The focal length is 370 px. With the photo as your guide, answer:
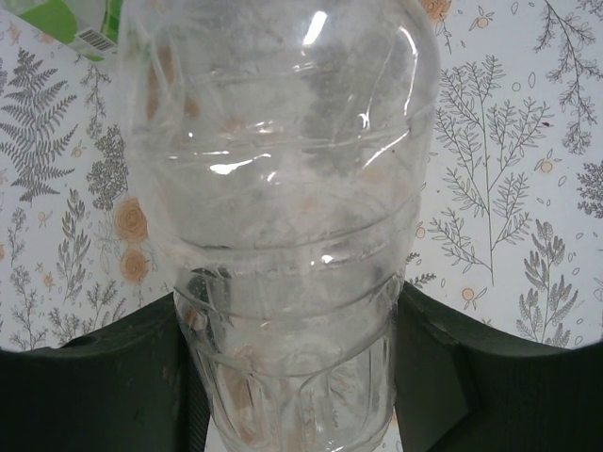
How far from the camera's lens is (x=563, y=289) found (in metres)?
0.258

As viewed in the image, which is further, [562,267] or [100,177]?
[100,177]

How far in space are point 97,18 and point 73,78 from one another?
106mm

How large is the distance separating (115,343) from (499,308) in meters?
0.269

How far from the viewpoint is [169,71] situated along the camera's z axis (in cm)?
36.1

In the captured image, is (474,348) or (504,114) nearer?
(474,348)

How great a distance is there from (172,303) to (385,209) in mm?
217

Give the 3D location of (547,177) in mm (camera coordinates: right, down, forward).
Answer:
(180, -35, 263)

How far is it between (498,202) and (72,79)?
40.2cm

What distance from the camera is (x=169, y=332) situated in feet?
0.300

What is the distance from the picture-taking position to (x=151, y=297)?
332mm

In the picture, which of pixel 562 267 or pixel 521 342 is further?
pixel 562 267

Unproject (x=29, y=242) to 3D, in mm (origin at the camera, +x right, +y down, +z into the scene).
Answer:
(-268, 16, 365)

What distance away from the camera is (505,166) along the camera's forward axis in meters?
0.269

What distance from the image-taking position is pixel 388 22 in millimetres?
289

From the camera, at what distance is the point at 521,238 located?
0.265m

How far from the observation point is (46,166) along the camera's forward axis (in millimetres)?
363
